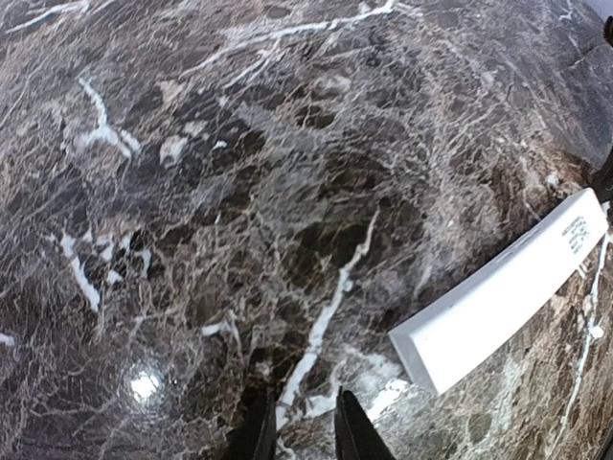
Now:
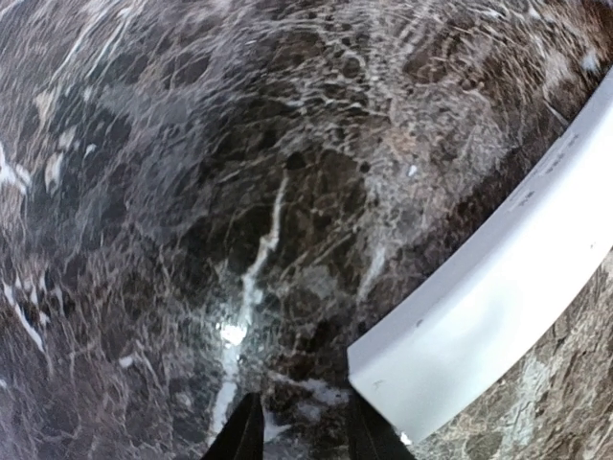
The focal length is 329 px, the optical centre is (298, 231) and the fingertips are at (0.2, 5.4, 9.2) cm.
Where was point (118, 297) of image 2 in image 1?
[222, 269]
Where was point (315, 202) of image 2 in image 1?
[394, 230]
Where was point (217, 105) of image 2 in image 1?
[337, 150]
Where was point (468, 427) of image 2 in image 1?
[471, 406]
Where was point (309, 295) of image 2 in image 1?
[383, 290]
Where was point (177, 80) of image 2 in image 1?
[308, 122]
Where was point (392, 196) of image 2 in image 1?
[437, 236]
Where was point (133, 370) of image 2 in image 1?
[216, 338]
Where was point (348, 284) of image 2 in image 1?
[407, 286]
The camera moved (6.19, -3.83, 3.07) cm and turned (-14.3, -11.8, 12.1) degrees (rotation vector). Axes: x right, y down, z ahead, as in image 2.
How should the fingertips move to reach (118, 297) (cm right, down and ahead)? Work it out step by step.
In image 1: (222, 269)
Lens distortion: too large to triangulate
Depth by eye ≈ 10.5 cm
Right of the camera ≈ -6.5 cm
Down from the camera ≈ 2.4 cm
From the fingertips = (right, down, depth) - fingertips = (-6.5, 2.4, 10.5) - (0.2, 5.4, 9.2) = (-6.7, -3.0, 1.3) cm
Between the fingers? no
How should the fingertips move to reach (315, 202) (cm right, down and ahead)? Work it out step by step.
In image 1: (394, 230)
Lens distortion: small
Corrected for the turn = (394, 230) rotated by (14.3, 11.8, -12.1) degrees = (467, 111)
Parallax in x = 467 - 315 = 152 px
Pixels from centre = 467 - 298 = 169 px
Depth = (focal length × move right - pixels from centre × move ahead) / parallax = (329 × 6.19 - 169 × 3.07) / 152 = (2036.51 - 518.83) / 152 = 1517.68 / 152 = 10.0 cm
Right of the camera = (x - centre x) × depth / focal length = (315 - 298) × 10.0 / 329 = 0.5 cm
Down from the camera = (y - centre y) × depth / focal length = (202 - 231) × 10.0 / 329 = -0.9 cm
From the fingertips = (right, down, depth) - fingertips = (0.5, -0.9, 10.0) - (0.2, 5.4, 9.2) = (0.3, -6.3, 0.8) cm
Between the fingers? no
